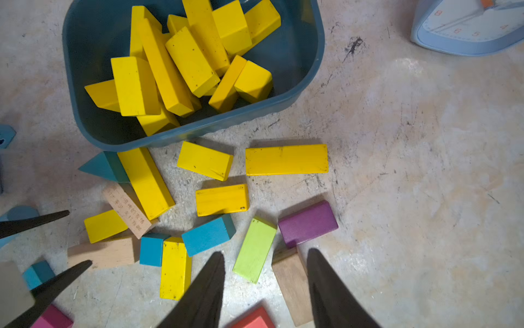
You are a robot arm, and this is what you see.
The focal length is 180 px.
If you rotated this photo by 180 degrees, would the lime block at pixel (254,250) be the higher of the two, compared with the loose yellow blocks? -> yes
If the wrist camera rolled 180 degrees about its lens axis, on which side of the loose yellow blocks would the purple block at pixel (307,222) appear, left or right? -> left
